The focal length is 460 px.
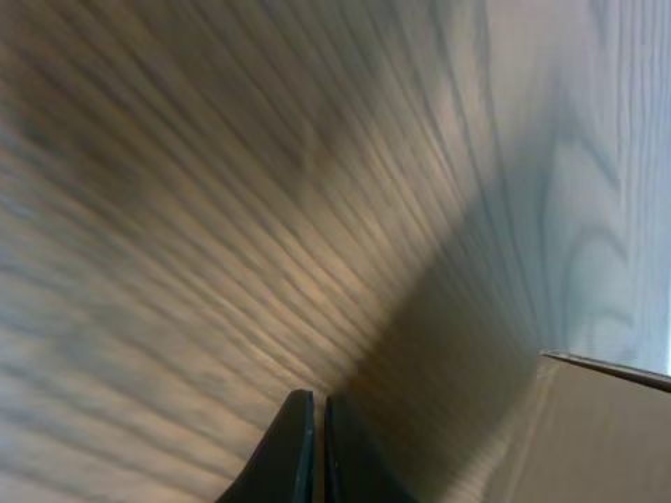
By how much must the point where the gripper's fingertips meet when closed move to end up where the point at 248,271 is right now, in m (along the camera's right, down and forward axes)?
(-0.022, -0.028, 0.042)

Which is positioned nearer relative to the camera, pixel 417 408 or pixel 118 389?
pixel 118 389

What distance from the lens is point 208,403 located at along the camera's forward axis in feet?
0.492

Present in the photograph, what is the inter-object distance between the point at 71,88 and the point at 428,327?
0.560ft

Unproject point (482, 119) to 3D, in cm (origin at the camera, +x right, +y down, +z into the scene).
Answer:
(5.6, -5.0, 17.4)

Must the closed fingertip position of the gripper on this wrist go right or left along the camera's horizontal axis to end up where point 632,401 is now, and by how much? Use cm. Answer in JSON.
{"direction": "right", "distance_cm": 8.1}

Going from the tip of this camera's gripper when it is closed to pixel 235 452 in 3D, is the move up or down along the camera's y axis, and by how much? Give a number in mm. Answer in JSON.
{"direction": "down", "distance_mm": 41}

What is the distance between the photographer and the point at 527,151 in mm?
202

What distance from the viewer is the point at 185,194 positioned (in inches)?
4.51

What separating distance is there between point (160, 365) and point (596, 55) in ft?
0.715

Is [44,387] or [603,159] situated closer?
[44,387]

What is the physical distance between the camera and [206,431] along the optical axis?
0.506ft

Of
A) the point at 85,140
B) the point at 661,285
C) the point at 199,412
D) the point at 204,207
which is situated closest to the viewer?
the point at 85,140

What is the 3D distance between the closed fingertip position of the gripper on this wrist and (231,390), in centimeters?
6.8

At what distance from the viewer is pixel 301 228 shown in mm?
143

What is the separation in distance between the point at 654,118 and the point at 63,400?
0.319 m

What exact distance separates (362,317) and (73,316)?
0.342 feet

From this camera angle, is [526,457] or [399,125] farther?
[399,125]

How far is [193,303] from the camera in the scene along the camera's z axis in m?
0.130

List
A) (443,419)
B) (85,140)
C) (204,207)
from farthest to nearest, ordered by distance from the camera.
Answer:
(443,419) → (204,207) → (85,140)

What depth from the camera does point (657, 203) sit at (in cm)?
33.1

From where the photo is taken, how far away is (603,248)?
0.303 metres

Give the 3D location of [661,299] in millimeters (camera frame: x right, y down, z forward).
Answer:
(318, 47, 452)

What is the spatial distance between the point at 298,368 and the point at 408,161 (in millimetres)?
85

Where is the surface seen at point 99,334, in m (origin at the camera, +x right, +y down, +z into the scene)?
(-0.062, 0.022, 0.116)

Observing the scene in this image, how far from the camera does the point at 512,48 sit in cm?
16.8

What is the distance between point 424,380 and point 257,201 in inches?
5.79
